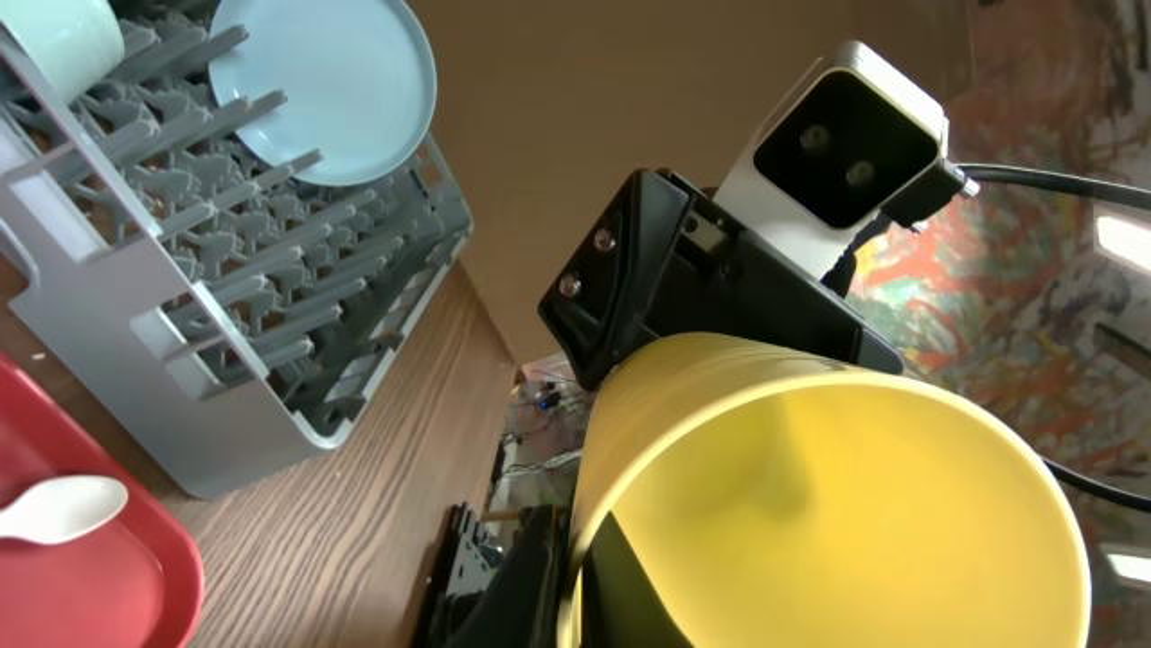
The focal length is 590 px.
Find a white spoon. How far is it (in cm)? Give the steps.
Pixel: (62, 510)
Edge pixels: (60, 477), (66, 540)
Size in pixels = √((66 - 60)² + (540 - 477)²) = 63 px
True size ≈ 3.2 cm
Distance from the camera = focal length × true size / size in pixels = 590 × 3.2 / 63 = 30.0 cm
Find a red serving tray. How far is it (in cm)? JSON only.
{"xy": [105, 591], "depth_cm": 31.3}
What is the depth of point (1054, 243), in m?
1.416
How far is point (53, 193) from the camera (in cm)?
29.6
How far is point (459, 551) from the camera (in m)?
0.608
